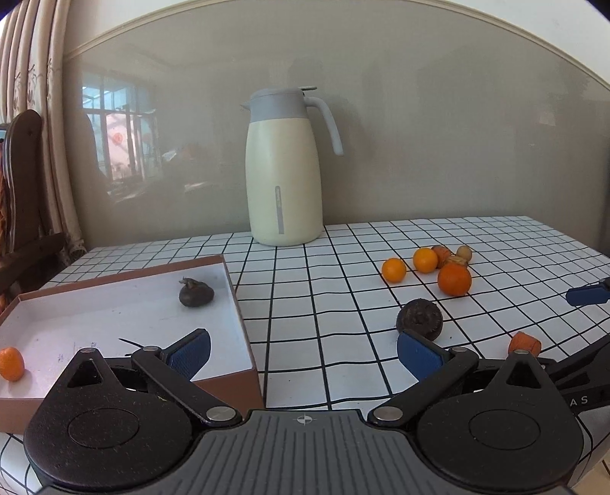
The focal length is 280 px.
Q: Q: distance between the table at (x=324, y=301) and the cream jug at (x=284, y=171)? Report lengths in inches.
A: 9.1 in
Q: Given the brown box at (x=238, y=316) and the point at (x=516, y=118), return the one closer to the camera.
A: the brown box at (x=238, y=316)
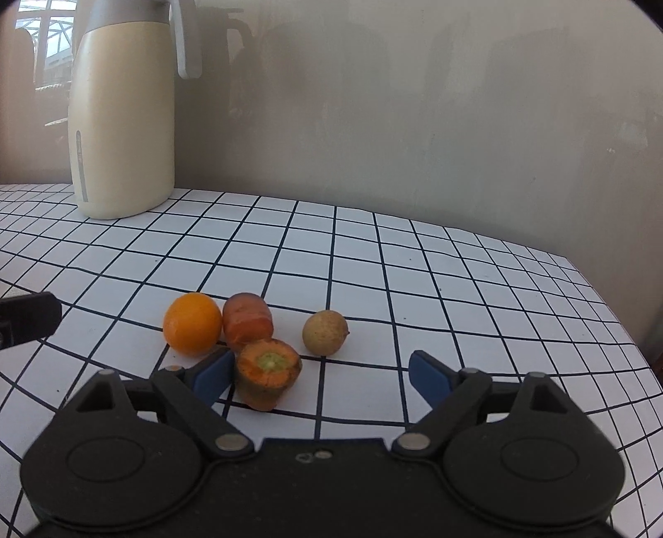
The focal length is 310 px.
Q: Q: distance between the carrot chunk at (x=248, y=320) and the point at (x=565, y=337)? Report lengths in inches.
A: 11.1 in
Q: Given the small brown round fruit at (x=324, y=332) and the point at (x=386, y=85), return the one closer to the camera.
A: the small brown round fruit at (x=324, y=332)
